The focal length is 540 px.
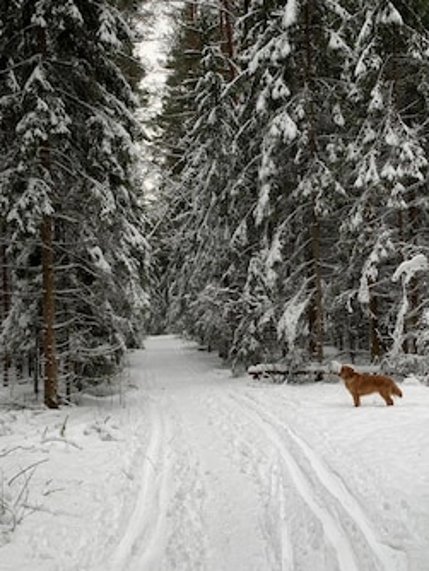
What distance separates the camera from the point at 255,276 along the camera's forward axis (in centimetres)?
1570

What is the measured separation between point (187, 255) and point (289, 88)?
869 cm

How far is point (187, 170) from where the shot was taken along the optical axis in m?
21.1

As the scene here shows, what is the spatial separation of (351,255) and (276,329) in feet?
9.87

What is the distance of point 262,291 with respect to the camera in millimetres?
15692

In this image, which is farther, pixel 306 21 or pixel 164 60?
pixel 164 60

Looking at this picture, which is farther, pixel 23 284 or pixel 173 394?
pixel 173 394

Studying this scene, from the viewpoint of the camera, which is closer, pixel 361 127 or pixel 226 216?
pixel 361 127

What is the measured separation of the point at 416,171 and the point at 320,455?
309 inches

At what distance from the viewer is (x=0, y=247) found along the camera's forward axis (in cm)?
1280

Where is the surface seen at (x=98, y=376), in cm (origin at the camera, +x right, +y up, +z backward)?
(-272, -218, -1290)

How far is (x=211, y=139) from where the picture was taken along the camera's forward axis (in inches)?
752

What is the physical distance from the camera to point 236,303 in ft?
53.0

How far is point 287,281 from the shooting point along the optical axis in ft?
49.1

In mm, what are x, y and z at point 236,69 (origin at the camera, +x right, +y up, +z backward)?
(761, 6980, -18017)

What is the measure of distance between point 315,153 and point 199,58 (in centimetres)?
1034

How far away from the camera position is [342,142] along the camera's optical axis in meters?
14.9

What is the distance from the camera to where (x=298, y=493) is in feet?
19.5

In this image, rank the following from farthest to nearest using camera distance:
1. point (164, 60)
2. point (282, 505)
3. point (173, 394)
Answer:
point (164, 60), point (173, 394), point (282, 505)

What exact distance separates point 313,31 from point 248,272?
259 inches

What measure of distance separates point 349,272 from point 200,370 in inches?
297

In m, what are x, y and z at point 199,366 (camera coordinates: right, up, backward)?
(-0.57, -3.20, -21.13)

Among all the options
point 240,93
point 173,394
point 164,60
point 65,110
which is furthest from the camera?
point 164,60
